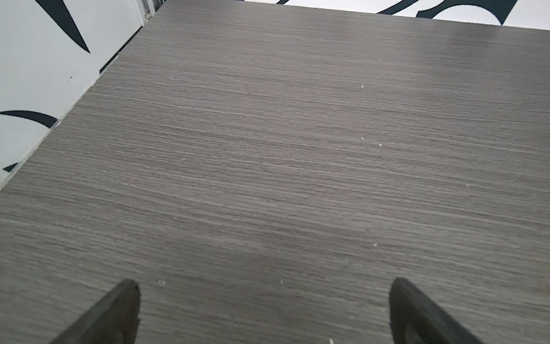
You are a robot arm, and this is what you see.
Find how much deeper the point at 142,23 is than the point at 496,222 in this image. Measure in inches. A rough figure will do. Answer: ~7 in.
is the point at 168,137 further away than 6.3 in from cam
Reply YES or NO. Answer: YES.
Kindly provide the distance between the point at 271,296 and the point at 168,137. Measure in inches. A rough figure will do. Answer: ~6 in.
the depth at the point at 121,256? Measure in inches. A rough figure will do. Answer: ~6 in.
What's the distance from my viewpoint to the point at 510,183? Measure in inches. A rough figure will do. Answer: ~8 in.
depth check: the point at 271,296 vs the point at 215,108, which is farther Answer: The point at 215,108.
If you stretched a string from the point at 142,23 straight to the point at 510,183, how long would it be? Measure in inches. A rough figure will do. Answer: ~19 in.
